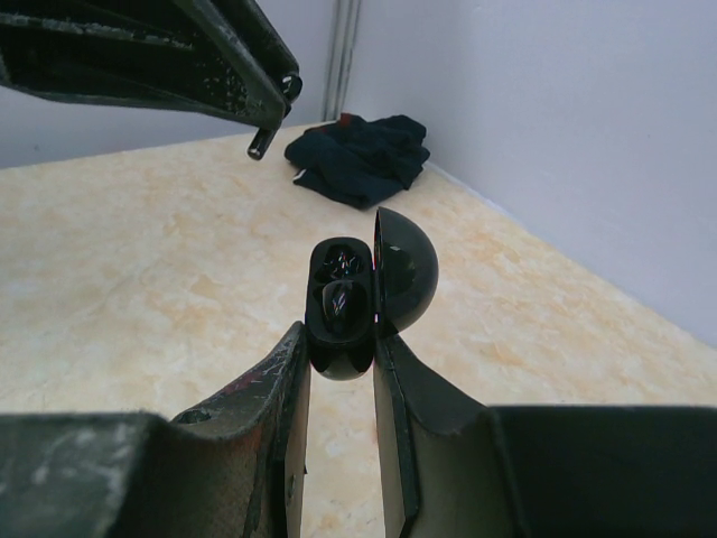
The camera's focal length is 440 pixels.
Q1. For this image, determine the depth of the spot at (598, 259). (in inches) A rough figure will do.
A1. Its depth is about 24 in.

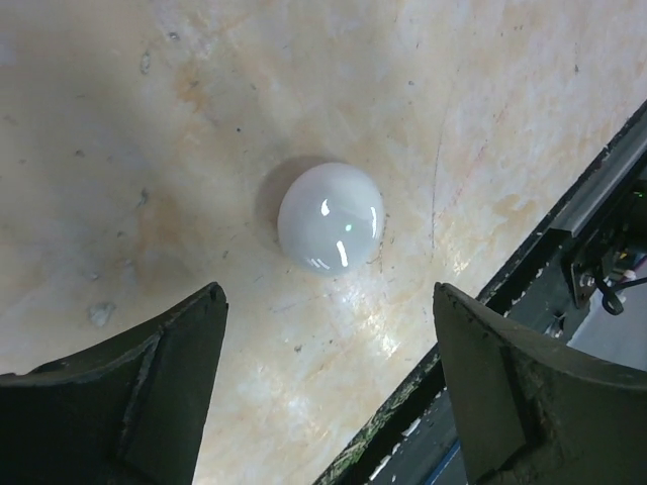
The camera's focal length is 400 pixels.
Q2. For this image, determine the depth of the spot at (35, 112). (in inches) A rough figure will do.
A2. Its depth is about 4 in.

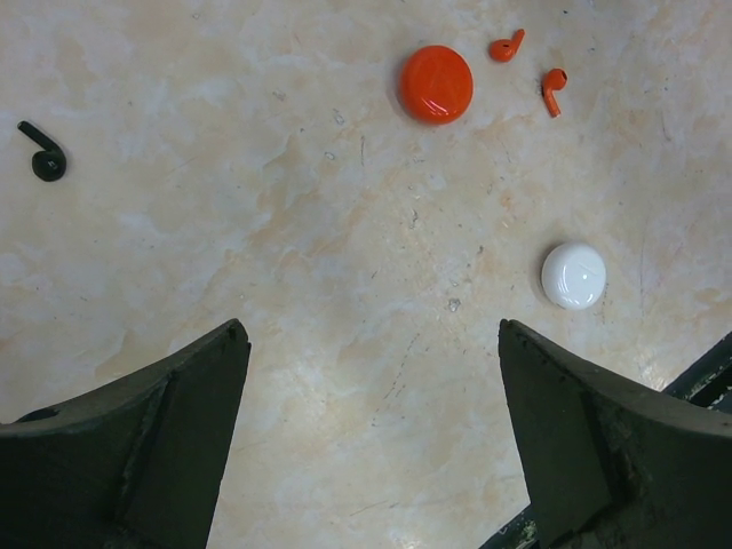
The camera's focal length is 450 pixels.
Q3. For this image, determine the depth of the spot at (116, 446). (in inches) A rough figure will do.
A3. Its depth is about 3 in.

